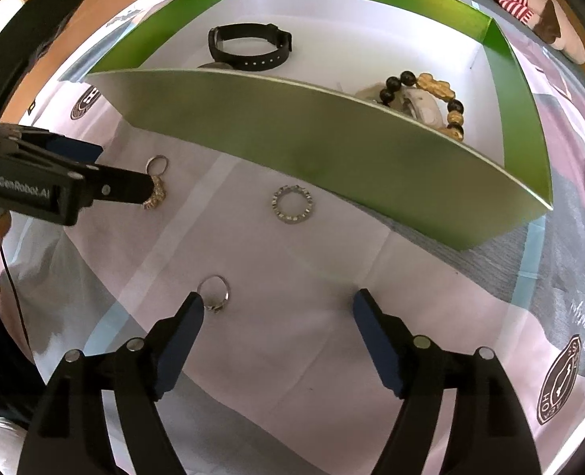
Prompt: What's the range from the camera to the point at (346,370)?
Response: The camera is 109 millimeters from the point at (346,370).

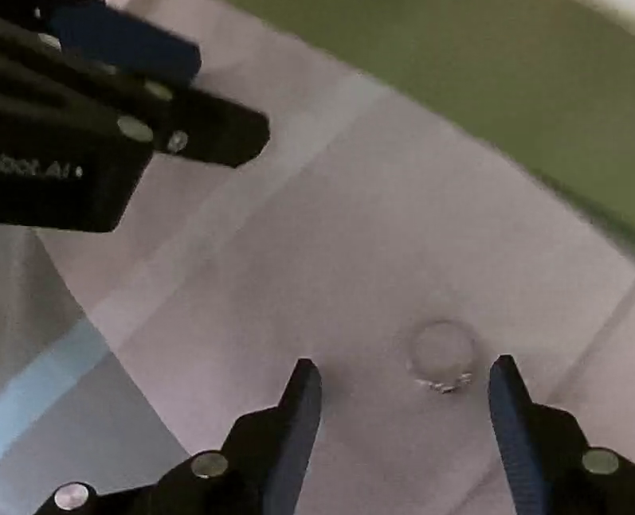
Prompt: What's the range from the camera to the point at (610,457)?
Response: The camera is 67 millimeters from the point at (610,457).

